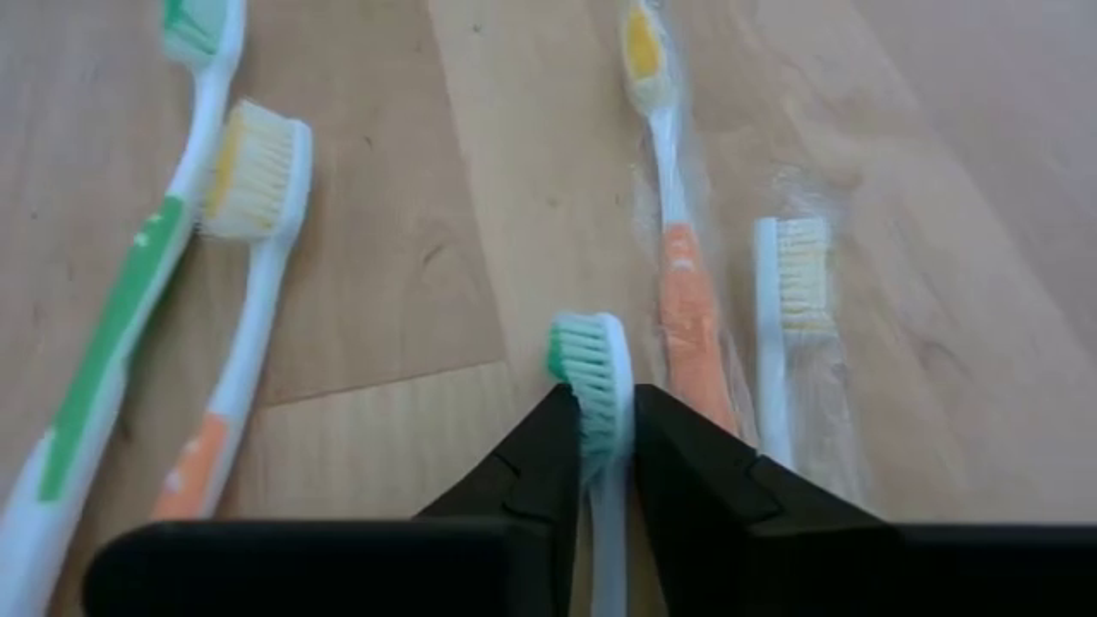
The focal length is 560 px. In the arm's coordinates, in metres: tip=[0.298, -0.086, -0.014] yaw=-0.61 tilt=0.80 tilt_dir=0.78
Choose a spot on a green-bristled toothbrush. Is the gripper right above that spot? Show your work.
Green-bristled toothbrush: at (592, 367)
Spot straight below the gripper: (602, 405)
Offset right in the picture ≈ -0.002 m
Offset up in the picture ≈ 0.008 m
Picture right, in the arm's axes = (cos(yaw), sin(yaw)) = (cos(-0.61), sin(-0.61)) = (0.820, -0.573)
Picture up, in the arm's axes = (-sin(yaw), cos(yaw)) = (0.573, 0.820)
Move = offset right * picture right + offset up * picture up = -0.002 * (0.820, -0.573) + 0.008 * (0.573, 0.820) = (0.003, 0.008) m
New position = tip + move = (0.298, -0.086) + (0.003, 0.008) = (0.301, -0.078) m
Distance to move = sqrt(0.003^2 + 0.008^2) = 0.009 m
Lined up (within 0.02 m)? 0.009 < 0.02, so yes
